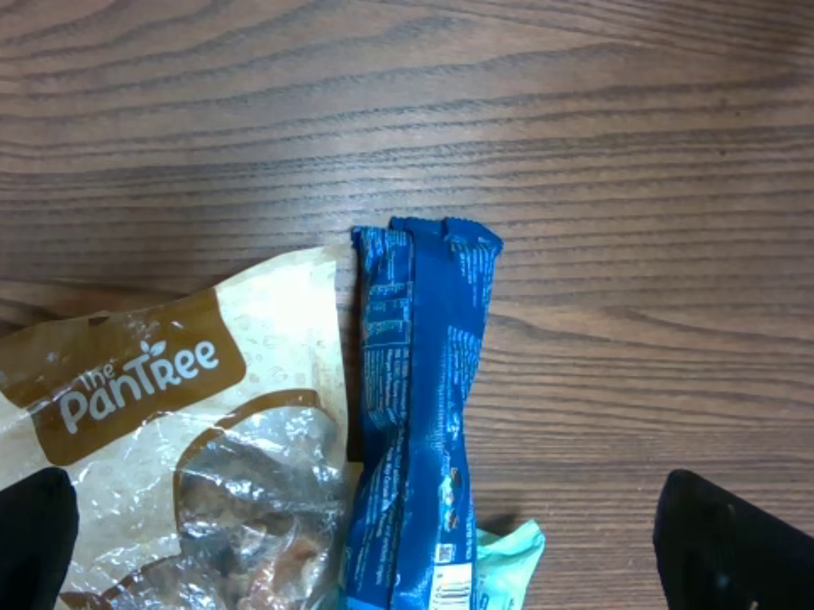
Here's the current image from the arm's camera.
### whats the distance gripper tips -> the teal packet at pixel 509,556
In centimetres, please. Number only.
17.1

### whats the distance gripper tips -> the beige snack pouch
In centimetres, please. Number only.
10.9

